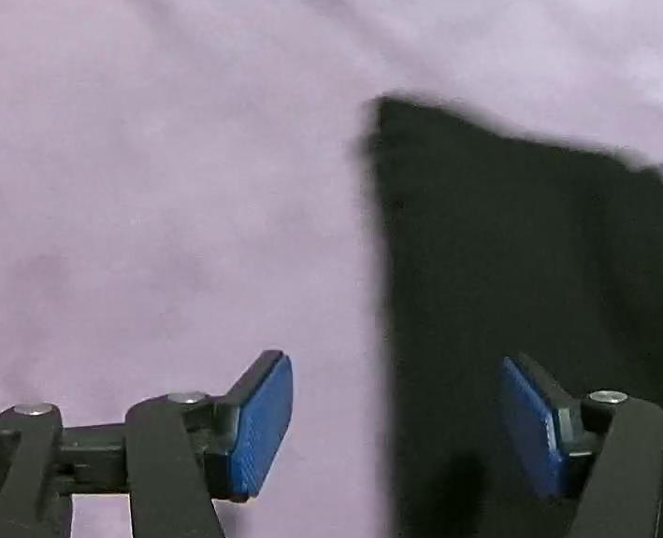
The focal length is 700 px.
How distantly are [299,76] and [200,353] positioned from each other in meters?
0.179

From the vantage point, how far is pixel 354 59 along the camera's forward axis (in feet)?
1.238

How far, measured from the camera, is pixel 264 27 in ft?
1.253

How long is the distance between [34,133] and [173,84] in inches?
2.98

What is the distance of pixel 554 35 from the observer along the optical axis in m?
0.457

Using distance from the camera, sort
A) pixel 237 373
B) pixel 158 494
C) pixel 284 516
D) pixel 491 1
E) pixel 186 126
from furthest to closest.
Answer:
pixel 491 1 > pixel 186 126 > pixel 237 373 > pixel 284 516 > pixel 158 494

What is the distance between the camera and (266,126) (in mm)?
323

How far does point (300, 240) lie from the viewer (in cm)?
27.9

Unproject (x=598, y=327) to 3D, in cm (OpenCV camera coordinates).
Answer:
(10.7, 2.5, 26.7)

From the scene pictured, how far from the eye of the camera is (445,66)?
392mm

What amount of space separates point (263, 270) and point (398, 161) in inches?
3.55

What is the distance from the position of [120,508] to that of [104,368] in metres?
0.054

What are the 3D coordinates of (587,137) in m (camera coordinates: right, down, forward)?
(0.146, -0.074, 0.376)

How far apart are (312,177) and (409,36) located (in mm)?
154

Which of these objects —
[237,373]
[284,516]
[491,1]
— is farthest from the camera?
[491,1]

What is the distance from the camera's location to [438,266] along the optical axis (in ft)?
0.895

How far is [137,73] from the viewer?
0.330 metres

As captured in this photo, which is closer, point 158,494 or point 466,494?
point 158,494

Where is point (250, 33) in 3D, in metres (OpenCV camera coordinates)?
(-0.047, -0.131, 0.375)

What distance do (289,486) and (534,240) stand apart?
155mm

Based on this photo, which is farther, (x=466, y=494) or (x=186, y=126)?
(x=186, y=126)

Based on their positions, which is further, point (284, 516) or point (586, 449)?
point (284, 516)

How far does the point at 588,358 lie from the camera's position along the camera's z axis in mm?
249
